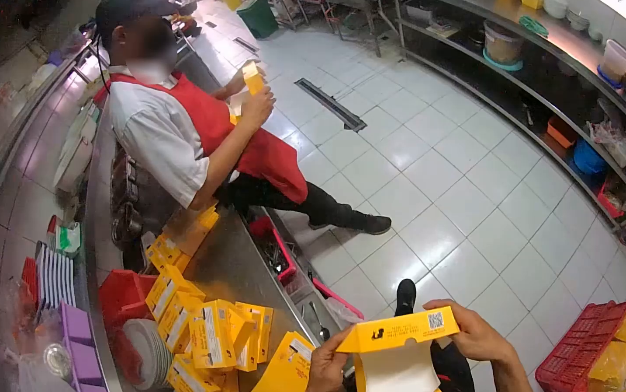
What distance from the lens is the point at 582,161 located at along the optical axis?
1.067 meters

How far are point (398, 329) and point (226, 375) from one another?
0.535 metres

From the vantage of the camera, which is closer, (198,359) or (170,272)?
(198,359)

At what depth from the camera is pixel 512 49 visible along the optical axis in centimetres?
118.3

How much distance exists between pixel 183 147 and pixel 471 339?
69.1cm

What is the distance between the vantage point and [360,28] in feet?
7.301

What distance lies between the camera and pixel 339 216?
5.451 ft

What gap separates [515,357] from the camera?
10.36 inches

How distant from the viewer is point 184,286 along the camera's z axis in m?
0.691

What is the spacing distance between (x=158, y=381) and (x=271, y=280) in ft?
1.579

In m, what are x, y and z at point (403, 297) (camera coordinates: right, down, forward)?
(0.479, 0.538, 1.296)

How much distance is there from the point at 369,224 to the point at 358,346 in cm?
125.8

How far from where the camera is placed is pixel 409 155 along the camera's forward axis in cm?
167.0

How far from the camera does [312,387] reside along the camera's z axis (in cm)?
35.4

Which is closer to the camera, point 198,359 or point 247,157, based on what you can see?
point 198,359

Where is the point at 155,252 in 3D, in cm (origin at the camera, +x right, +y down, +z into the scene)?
(-59.5, 19.0, 86.4)

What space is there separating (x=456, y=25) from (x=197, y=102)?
2015 mm

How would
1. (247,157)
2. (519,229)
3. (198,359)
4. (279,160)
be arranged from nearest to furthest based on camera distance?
(198,359), (247,157), (279,160), (519,229)

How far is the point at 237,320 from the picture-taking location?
577mm

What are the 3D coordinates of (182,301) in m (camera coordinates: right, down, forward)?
(-0.370, 0.279, 0.639)

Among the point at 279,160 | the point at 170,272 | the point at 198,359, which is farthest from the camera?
the point at 279,160

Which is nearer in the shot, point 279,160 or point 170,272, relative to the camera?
point 170,272

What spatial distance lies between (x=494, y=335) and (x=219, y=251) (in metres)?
0.785
